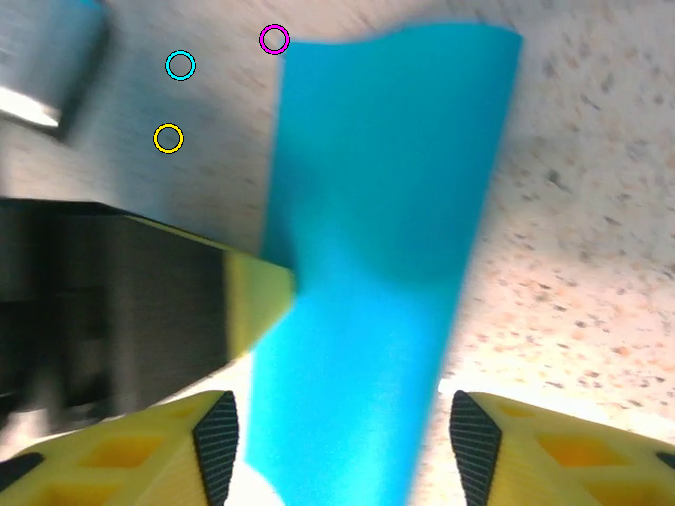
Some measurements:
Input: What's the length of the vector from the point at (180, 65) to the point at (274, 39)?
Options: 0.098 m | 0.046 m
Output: 0.046 m
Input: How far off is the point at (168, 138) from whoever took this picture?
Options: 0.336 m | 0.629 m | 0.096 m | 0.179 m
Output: 0.179 m
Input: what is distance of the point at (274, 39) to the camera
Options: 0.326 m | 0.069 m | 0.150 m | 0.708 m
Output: 0.150 m
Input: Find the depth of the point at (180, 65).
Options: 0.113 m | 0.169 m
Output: 0.169 m
